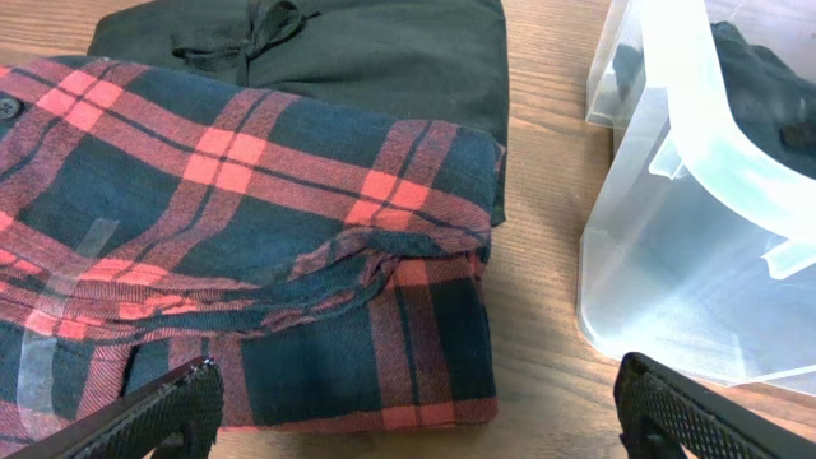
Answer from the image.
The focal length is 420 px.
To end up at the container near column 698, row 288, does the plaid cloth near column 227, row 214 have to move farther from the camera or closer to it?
closer
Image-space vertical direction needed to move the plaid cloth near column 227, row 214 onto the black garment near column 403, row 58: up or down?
up
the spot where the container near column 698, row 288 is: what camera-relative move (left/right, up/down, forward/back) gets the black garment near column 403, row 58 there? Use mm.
93 mm right; 121 mm down; 120 mm back
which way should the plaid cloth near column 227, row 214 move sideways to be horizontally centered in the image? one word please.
right
